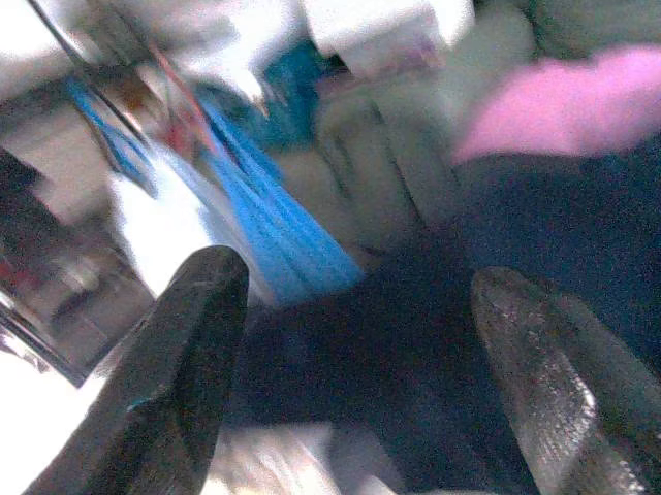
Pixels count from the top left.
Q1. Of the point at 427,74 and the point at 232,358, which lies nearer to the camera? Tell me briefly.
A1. The point at 232,358 is closer to the camera.

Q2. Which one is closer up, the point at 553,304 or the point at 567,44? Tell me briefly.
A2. The point at 553,304 is in front.

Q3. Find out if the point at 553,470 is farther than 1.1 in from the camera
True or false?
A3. true

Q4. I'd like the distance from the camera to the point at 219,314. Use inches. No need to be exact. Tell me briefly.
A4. Roughly 3 in.

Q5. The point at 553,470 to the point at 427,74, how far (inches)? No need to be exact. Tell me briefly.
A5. 36 in or so.

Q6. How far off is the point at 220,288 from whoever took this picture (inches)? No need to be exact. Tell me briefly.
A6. About 3 in from the camera.

